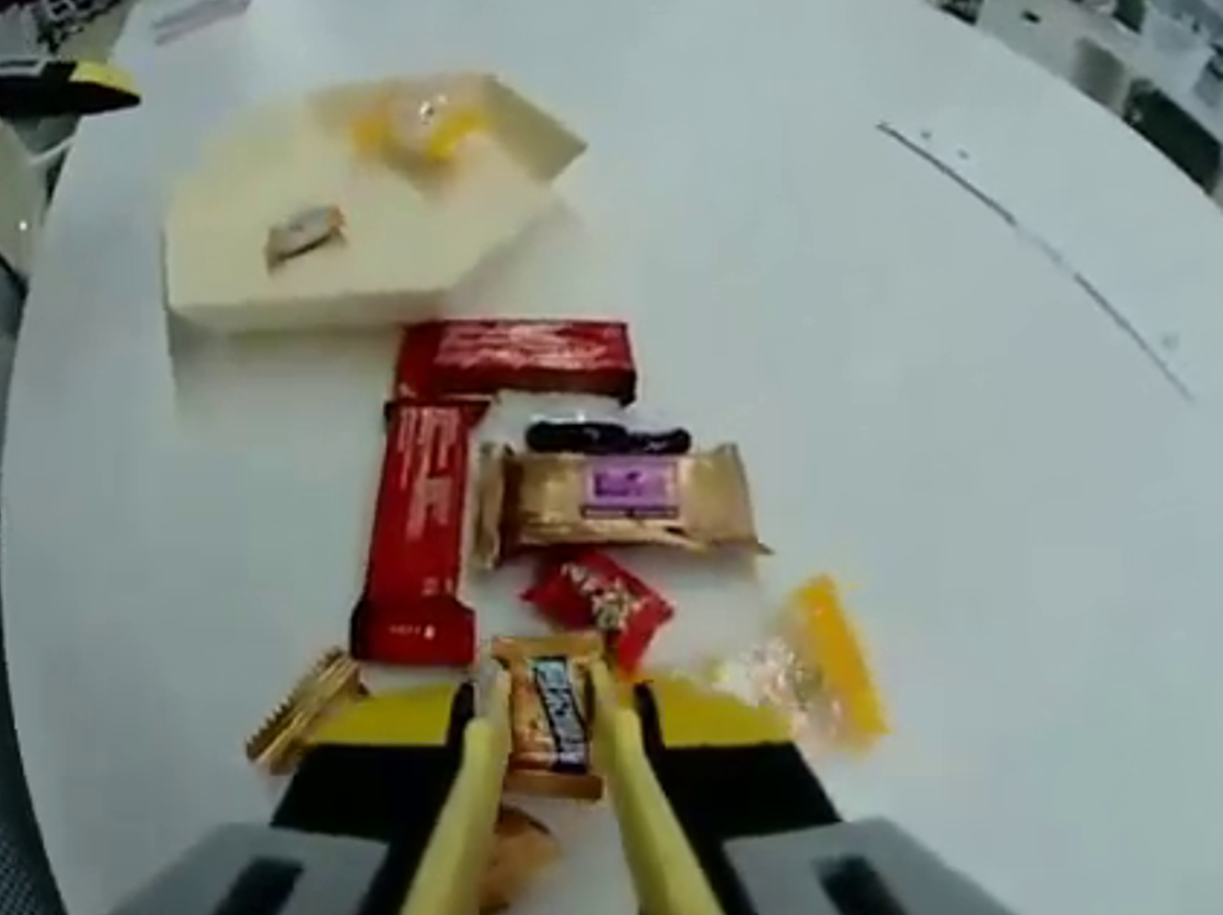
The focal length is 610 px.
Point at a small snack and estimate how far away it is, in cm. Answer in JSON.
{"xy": [588, 591], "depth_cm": 15.9}
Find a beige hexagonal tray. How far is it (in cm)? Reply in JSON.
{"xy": [419, 222], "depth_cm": 27.3}
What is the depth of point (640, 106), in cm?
36.1
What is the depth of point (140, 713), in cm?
14.6
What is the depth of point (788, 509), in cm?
19.0
